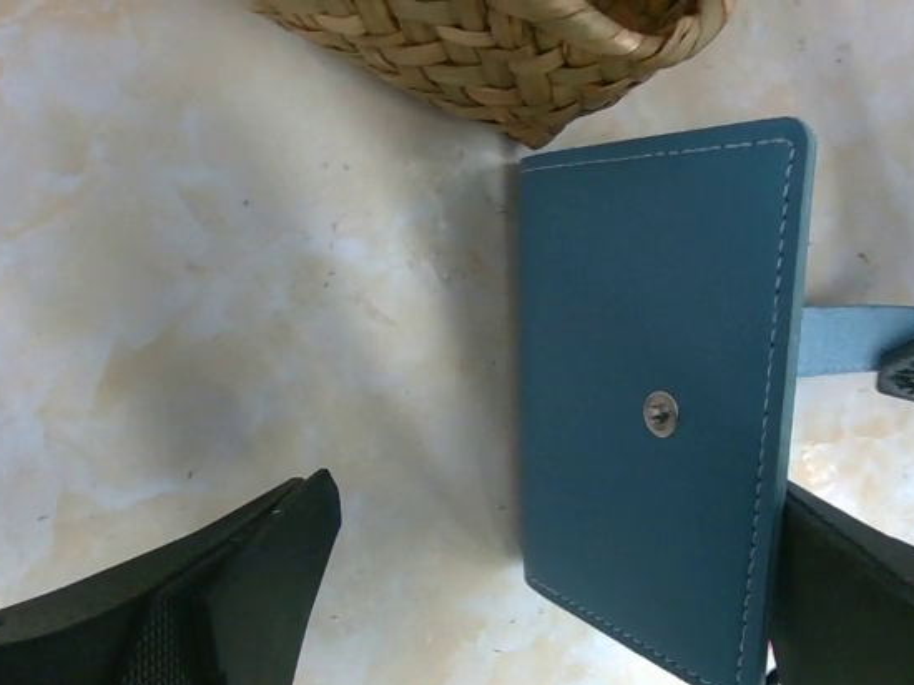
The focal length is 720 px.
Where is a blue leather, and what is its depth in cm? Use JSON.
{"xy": [660, 231], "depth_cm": 13.1}
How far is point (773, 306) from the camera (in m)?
0.12
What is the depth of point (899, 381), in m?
0.21
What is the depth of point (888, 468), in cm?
25.4
